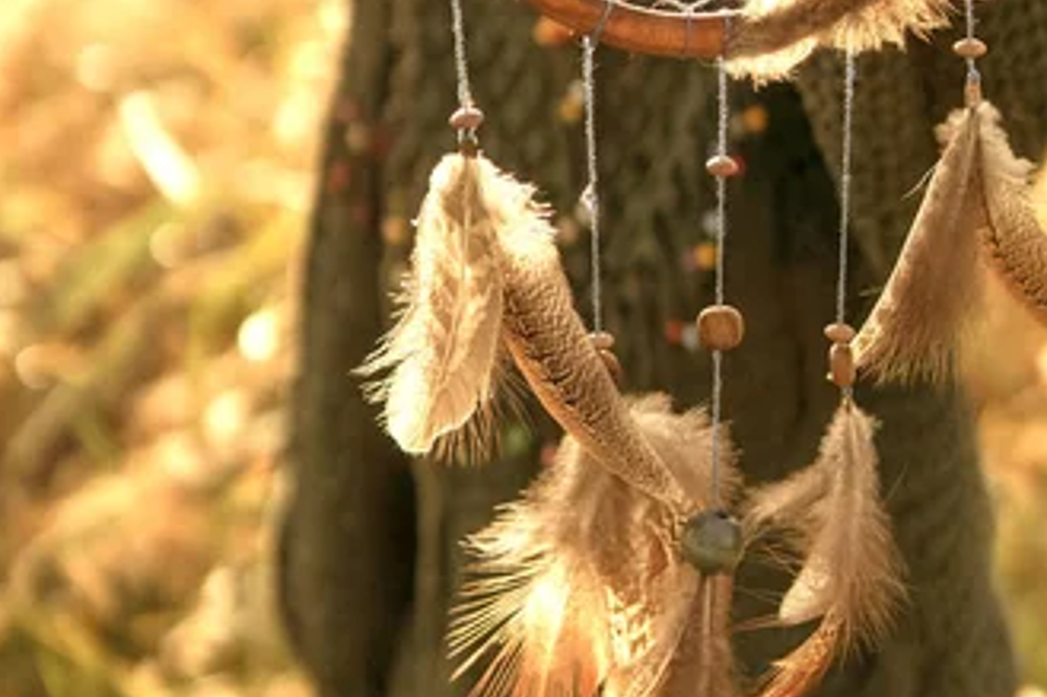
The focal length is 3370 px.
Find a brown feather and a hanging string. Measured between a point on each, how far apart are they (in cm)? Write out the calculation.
Brown feather: at (596, 596), depth: about 110.0 cm
Hanging string: at (720, 262), depth: about 106.3 cm
Offset in the image plane: about 11.7 cm
Depth offset = 110.0 - 106.3 = 3.7 cm
Total distance = sqrt(offset in the image plane^2 + depth offset^2) = sqrt(11.7^2 + 3.7^2) = 12.3 cm
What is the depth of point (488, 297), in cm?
105.3
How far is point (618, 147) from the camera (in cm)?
150.0
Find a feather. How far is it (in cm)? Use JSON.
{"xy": [825, 571], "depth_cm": 111.1}
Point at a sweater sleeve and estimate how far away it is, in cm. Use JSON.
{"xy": [335, 408], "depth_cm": 163.1}
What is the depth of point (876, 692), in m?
1.50
